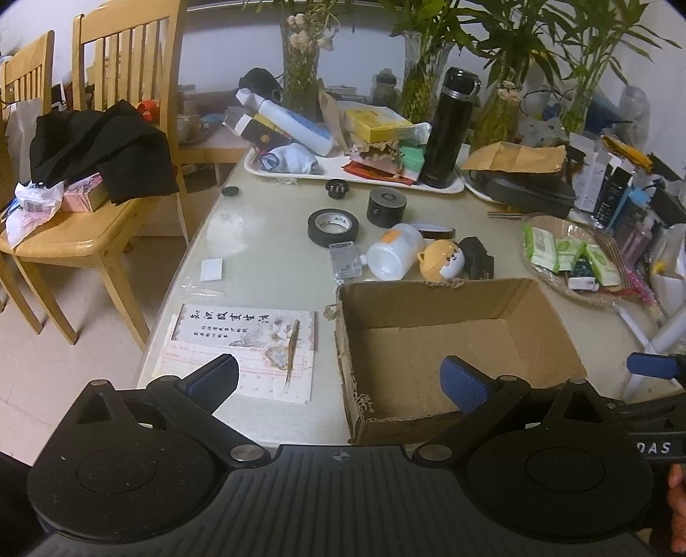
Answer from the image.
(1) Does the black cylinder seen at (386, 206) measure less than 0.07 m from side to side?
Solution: Yep.
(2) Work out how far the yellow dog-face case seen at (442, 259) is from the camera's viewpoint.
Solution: 37.2 cm from the camera.
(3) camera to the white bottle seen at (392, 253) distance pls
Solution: I'd estimate 36.3 cm.
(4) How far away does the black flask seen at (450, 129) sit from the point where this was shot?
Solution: Maybe 50.0 cm.
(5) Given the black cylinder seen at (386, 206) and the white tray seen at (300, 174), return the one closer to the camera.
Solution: The black cylinder is closest.
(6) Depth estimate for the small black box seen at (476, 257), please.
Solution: The camera is 39.8 cm from the small black box seen at (476, 257).
